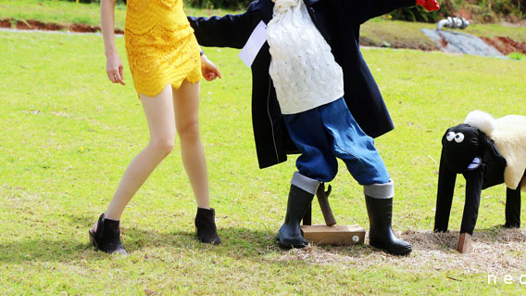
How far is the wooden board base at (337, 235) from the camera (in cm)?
428.5
